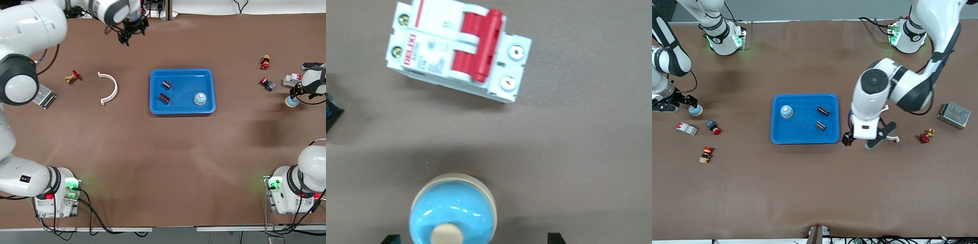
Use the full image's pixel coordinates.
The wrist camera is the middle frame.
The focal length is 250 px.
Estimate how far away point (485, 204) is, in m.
0.169
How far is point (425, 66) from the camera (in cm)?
11.6
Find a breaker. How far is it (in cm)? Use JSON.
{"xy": [458, 48], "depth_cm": 11.3}
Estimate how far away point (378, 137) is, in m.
0.184
